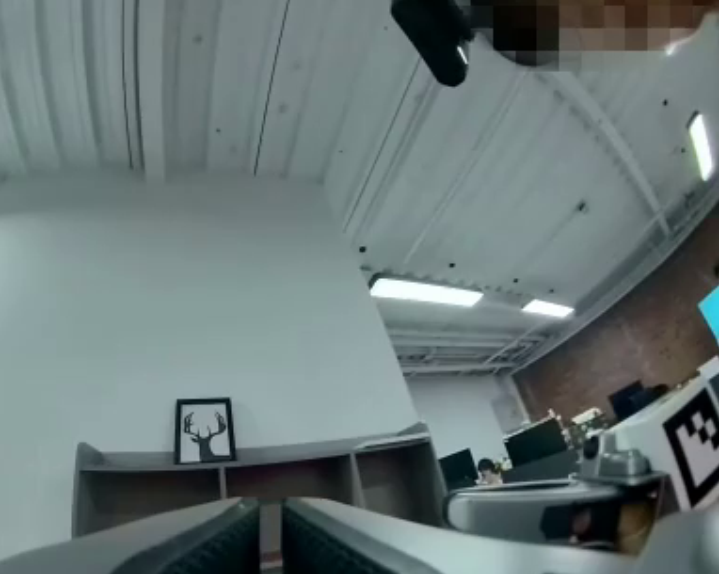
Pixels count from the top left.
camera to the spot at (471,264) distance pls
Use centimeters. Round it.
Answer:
295 cm
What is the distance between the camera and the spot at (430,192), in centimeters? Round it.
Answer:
221 cm
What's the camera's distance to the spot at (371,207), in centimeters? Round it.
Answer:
215 cm
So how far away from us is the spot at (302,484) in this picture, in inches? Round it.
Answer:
24 in
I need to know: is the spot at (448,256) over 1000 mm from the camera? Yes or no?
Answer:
yes
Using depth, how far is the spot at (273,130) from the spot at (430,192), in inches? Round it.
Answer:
47 in
